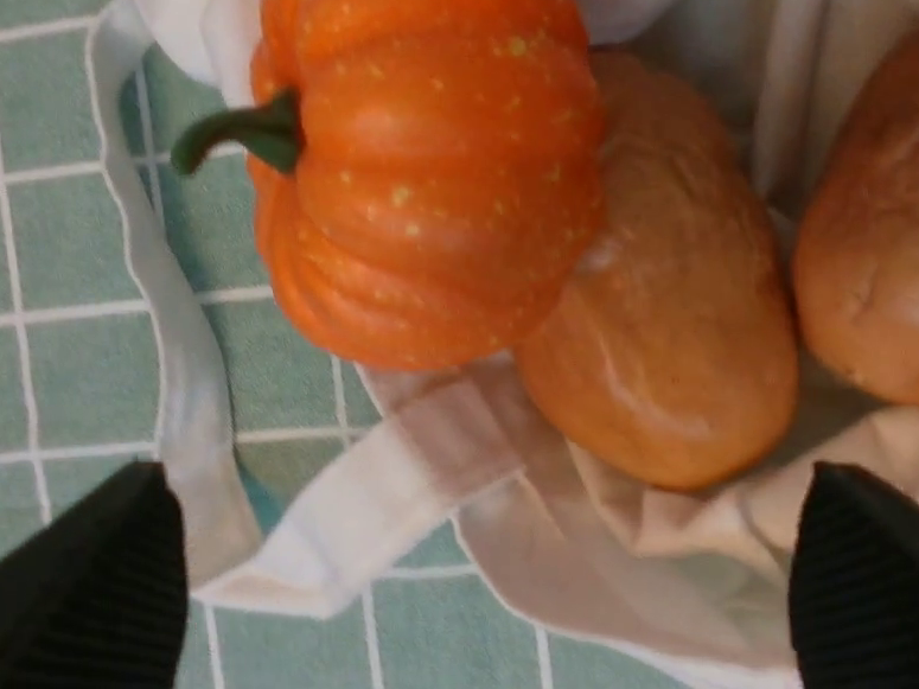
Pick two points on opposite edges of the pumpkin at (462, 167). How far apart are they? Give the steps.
Real size ≈ 7.5 cm
Edges: (256, 51), (590, 239)
Size in pixels = √((590 − 256)² + (239 − 51)²) = 383 px
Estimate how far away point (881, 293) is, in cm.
20.7
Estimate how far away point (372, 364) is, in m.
0.204
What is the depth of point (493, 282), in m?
0.188
